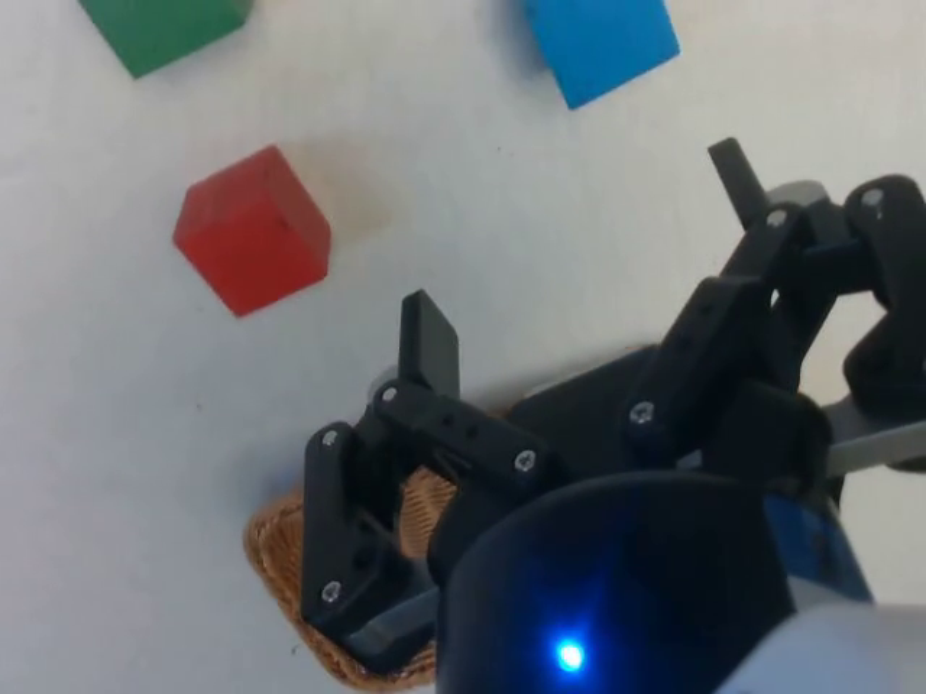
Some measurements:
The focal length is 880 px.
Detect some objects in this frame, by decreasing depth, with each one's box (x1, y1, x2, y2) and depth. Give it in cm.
1. brown wicker basket: [245, 470, 454, 691]; 50.3 cm
2. red cube: [174, 146, 331, 317]; 38.5 cm
3. blue cube: [525, 0, 680, 108]; 34.8 cm

